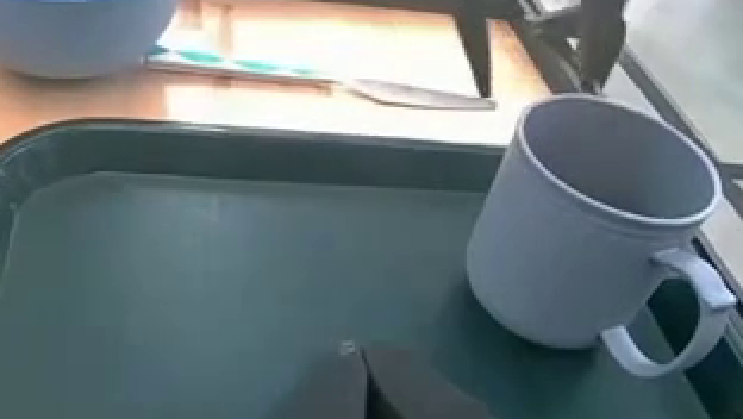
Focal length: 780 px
Q: Width across the pale mug, please.
A: 98 millimeters.
Q: Estimate the camera's range to the pale mug.
A: 308 millimeters.
